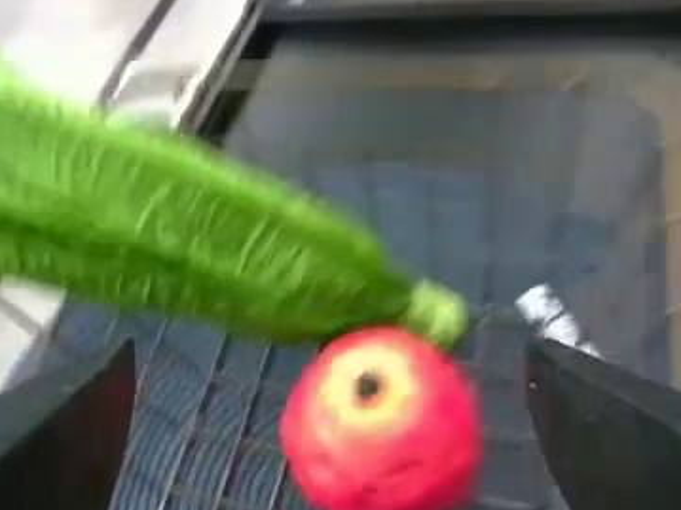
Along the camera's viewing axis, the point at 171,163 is 211 mm out.
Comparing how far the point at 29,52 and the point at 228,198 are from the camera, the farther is the point at 29,52.
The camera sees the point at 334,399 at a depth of 219 mm.
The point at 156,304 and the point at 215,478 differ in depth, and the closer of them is the point at 156,304.
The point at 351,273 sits 247 mm from the camera.
